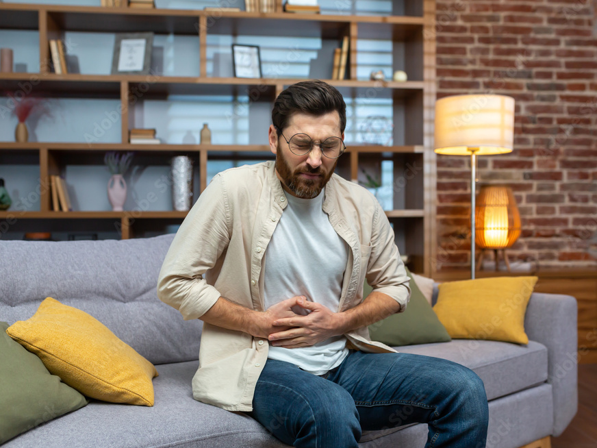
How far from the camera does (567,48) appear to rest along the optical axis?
11.7 feet

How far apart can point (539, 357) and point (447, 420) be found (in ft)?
3.20

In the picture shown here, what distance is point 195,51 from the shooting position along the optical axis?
3.24 metres

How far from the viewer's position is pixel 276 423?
116cm

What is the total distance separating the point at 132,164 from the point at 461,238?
2224 mm

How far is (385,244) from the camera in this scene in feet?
4.80

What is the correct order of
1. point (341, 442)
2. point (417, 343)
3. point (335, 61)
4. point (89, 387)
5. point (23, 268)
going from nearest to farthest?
point (341, 442)
point (89, 387)
point (23, 268)
point (417, 343)
point (335, 61)

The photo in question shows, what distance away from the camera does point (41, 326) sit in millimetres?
1243

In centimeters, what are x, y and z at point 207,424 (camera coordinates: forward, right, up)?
(118, -21, -46)

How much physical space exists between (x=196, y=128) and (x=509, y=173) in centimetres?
216

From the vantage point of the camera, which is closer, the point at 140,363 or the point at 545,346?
the point at 140,363

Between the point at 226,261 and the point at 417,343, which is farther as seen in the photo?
the point at 417,343

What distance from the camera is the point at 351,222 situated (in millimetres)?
1413

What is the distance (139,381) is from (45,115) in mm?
2390

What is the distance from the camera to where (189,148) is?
296 cm

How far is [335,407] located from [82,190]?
2.59m

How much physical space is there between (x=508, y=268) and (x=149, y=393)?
97.7 inches

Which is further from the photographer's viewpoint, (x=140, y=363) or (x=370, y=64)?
(x=370, y=64)

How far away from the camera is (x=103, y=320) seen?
1.58 meters

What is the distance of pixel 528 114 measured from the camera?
3.53 metres

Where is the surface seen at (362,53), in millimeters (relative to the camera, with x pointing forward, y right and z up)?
(3394, 430, 1141)

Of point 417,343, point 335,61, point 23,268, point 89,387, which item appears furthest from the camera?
point 335,61

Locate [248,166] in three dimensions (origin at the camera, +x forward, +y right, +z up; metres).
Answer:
(1.43, -0.14, 0.16)
